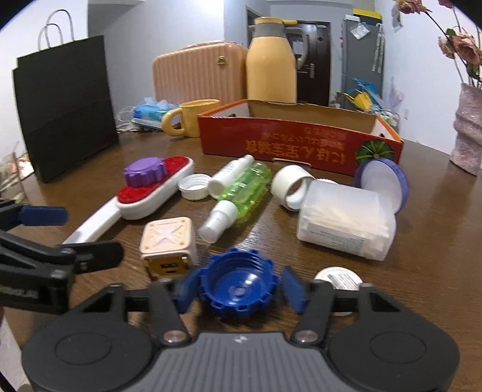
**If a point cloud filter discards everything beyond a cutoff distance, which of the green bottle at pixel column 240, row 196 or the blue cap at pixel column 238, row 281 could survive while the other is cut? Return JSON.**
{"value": "the blue cap"}

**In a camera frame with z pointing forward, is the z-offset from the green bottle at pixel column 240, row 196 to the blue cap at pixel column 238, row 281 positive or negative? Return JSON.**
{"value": "negative"}

